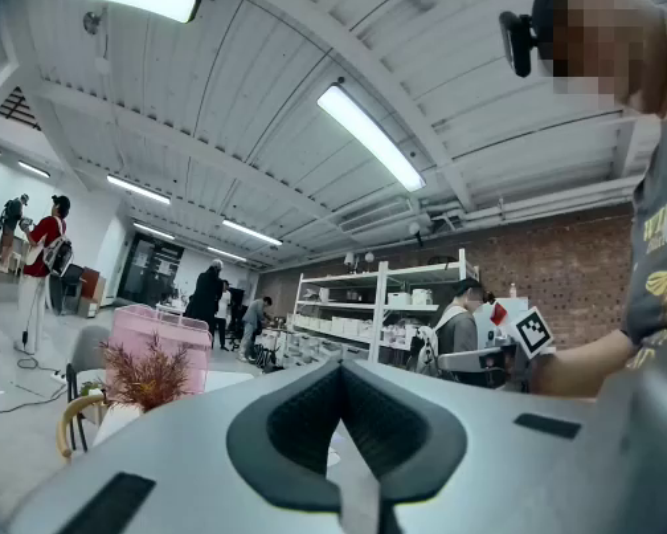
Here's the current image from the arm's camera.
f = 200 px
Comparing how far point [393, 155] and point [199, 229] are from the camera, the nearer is point [393, 155].
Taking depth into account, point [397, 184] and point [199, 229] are 5.1 metres apart.
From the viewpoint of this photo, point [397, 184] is 2.3 metres away.
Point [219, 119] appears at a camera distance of 1.7 metres.
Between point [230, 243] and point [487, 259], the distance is 6.0 metres.
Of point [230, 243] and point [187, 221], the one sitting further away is point [230, 243].
